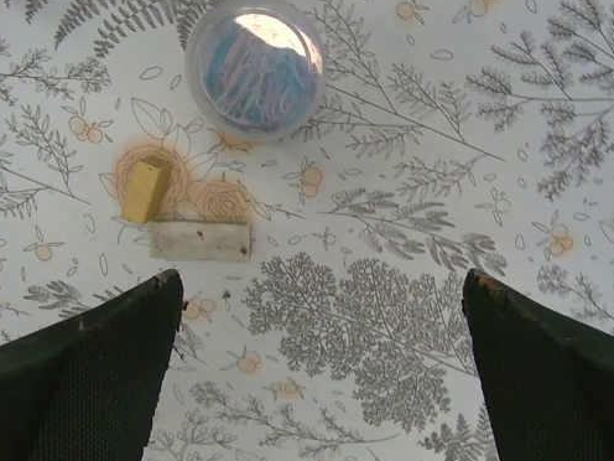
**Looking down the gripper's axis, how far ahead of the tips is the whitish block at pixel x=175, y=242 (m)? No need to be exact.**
roughly 0.08 m

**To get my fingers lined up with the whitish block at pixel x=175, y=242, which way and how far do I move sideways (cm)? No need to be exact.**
left: 8 cm

